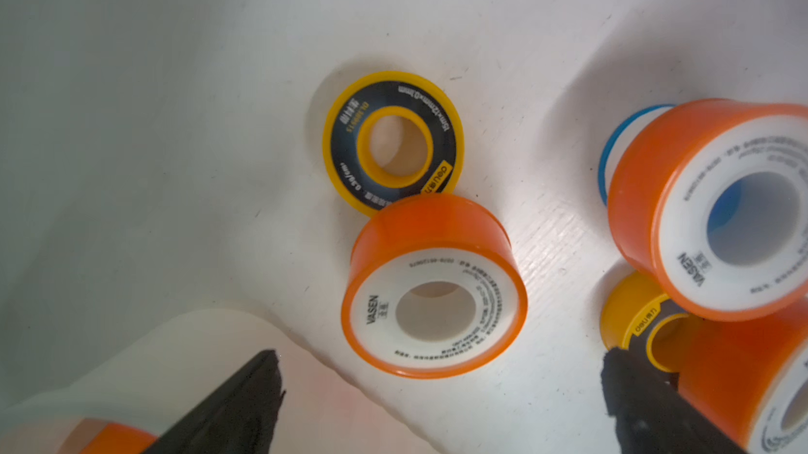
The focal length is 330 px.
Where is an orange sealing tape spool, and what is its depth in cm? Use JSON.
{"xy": [424, 328], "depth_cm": 13.2}
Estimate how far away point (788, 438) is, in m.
0.135
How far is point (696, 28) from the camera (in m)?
0.133
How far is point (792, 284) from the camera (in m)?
0.111
